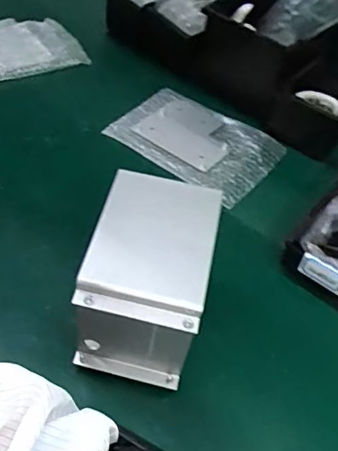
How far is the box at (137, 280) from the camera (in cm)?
48.6
